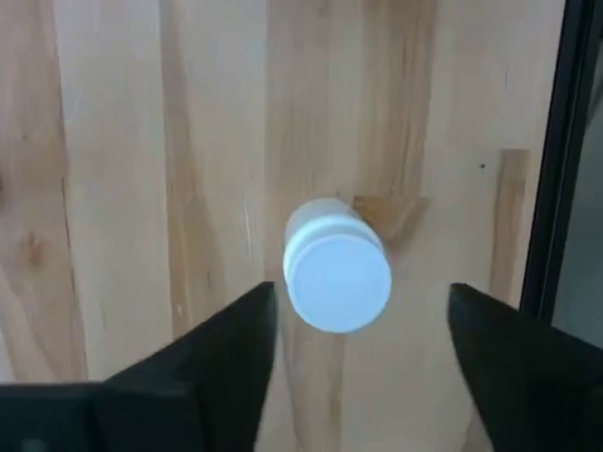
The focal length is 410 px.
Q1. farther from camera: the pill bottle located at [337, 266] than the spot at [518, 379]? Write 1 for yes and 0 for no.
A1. 1

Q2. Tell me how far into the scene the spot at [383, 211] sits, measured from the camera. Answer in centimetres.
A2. 20.2

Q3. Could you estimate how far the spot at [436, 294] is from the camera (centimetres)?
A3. 21.3

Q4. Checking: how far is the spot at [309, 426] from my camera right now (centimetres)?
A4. 22.1

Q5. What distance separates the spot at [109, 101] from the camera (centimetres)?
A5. 18.5

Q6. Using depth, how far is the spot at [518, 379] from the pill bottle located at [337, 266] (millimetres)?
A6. 70

